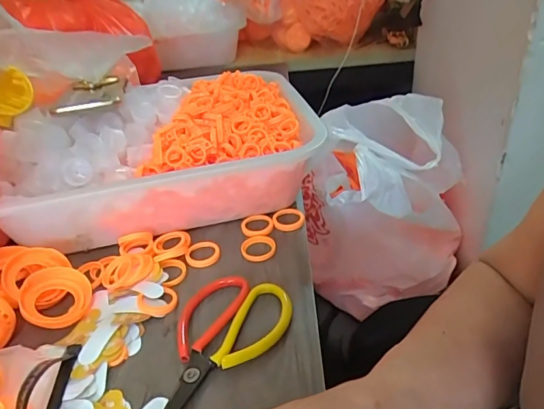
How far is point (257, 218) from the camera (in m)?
0.488
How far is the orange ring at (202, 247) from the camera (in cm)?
46.2
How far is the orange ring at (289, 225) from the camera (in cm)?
50.0
